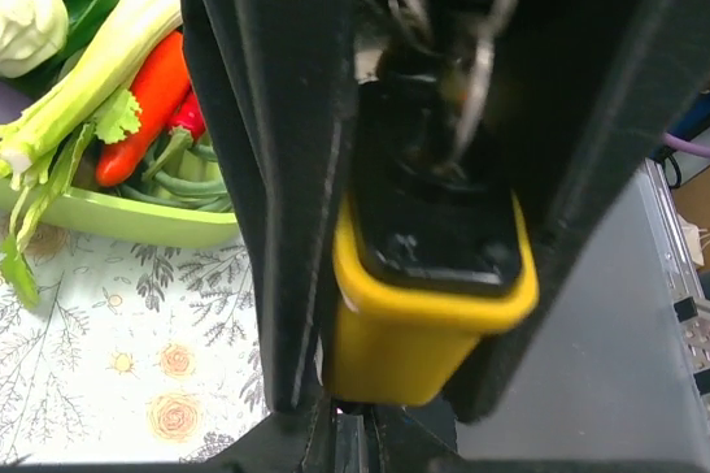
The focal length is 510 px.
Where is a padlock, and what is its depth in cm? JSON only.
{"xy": [436, 272], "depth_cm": 6.5}
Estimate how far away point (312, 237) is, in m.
0.069
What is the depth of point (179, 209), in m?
0.338
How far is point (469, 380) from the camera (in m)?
0.093
